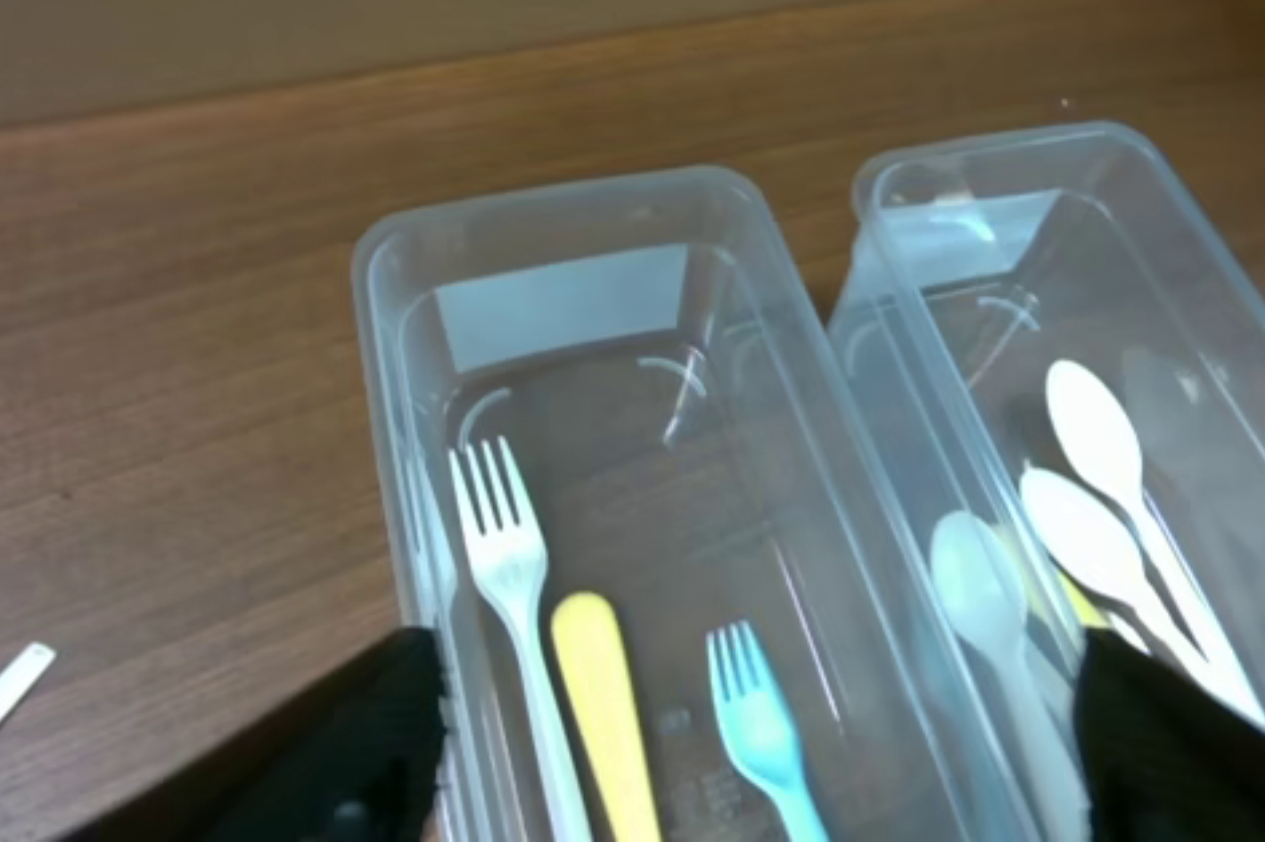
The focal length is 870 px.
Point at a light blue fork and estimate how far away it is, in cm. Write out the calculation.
Location: (752, 717)
Edges: (725, 750), (793, 727)
Span in pixels = sqrt((793 - 725)^2 + (750 - 727)^2) = 72 px
Physical span: about 2.5 cm
Distance = focal length * physical span / span in pixels = 870 * 2.5 / 72 = 30.2 cm
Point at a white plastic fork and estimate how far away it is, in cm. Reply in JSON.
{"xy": [504, 535], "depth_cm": 31.3}
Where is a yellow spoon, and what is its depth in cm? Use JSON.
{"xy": [587, 626], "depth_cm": 30.2}
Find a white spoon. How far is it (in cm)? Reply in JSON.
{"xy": [980, 589], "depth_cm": 33.0}
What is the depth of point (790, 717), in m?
0.31
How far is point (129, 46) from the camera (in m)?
0.36
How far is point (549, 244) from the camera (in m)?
0.29
